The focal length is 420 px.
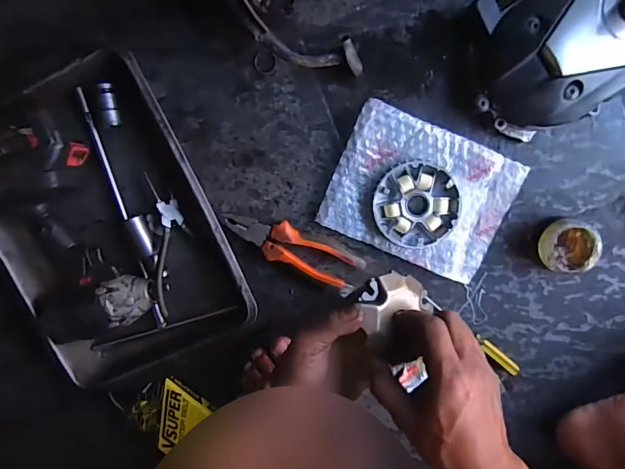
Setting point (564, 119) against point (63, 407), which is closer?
point (564, 119)

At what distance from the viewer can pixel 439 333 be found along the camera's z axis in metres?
0.34

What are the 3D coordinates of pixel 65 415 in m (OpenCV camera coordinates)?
(-0.341, 0.250, 0.580)

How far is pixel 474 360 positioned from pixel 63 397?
54.6cm

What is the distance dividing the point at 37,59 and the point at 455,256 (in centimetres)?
54.1

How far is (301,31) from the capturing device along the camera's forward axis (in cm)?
46.7

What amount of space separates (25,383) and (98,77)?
400 millimetres

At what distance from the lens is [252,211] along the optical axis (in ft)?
1.64

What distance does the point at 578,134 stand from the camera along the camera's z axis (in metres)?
0.47

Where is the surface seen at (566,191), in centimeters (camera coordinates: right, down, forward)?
(28.7, -4.8, 47.6)

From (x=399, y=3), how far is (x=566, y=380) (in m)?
0.48

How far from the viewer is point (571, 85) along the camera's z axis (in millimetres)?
407

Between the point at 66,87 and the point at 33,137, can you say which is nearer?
the point at 33,137

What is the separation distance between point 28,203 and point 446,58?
1.578ft

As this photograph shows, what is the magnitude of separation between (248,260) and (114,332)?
6.74 inches

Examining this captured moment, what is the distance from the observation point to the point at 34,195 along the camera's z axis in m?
0.46

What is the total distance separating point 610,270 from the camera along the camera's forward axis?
0.48 meters

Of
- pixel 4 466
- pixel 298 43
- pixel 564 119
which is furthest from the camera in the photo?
pixel 4 466

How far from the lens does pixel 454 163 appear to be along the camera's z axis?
0.46 meters

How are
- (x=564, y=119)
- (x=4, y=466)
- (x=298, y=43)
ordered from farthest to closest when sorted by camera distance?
1. (x=4, y=466)
2. (x=298, y=43)
3. (x=564, y=119)

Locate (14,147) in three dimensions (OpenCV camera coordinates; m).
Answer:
(-0.305, -0.089, 0.430)

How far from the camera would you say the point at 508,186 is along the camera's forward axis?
0.46 metres

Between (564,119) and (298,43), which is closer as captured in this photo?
(564,119)
